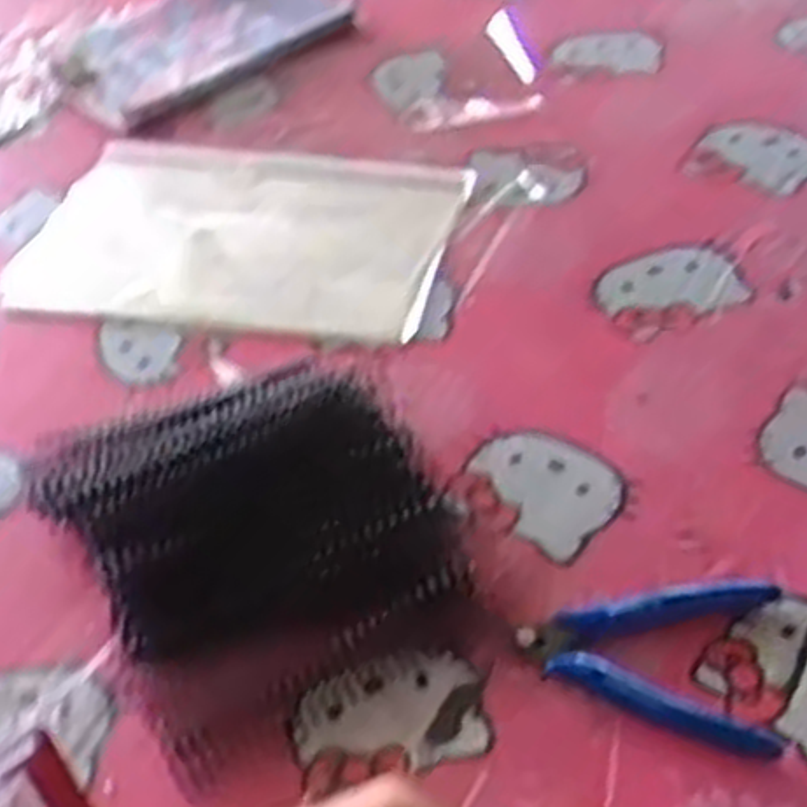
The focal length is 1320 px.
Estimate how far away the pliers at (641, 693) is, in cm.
55.3
